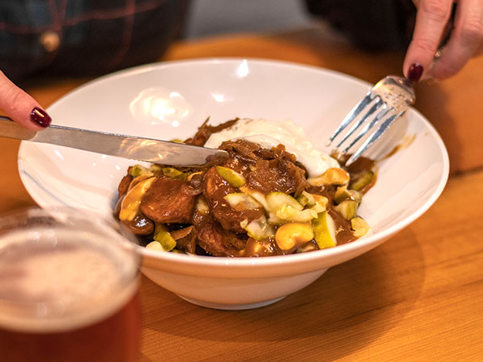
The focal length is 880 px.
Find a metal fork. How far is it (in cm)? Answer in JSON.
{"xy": [377, 111], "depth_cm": 58.6}
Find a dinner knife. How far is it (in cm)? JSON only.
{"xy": [92, 140], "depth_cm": 50.9}
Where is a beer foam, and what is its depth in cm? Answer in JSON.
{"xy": [47, 280], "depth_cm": 36.8}
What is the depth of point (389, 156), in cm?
57.9
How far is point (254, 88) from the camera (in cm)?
64.3
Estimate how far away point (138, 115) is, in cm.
61.5
